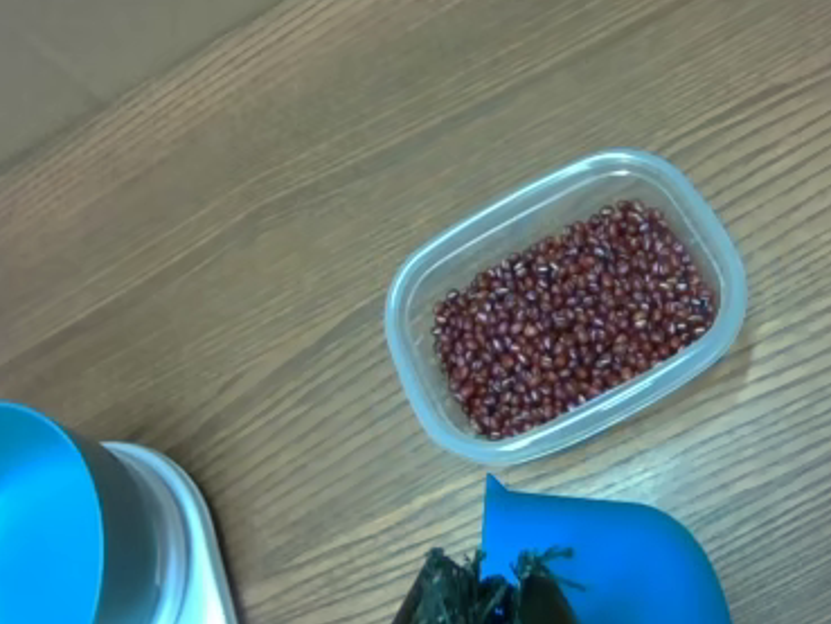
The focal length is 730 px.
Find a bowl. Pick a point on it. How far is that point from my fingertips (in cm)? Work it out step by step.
Where the fingertips would meet: at (505, 599), depth ≈ 9.5 cm
Bowl: at (611, 176), depth ≈ 35.4 cm
Forward = object depth - fingertip depth = 35.4 - 9.5 = 25.9 cm
Right of the fingertips ≈ 5.1 cm
Down from the fingertips ≈ -11.0 cm
Distance = √(forward² + right² + down²) = √(25.9² + 5.1² + (-11.0)²) = 28.6 cm
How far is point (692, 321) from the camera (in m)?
0.34
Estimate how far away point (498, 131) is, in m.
0.45
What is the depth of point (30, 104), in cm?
52.4
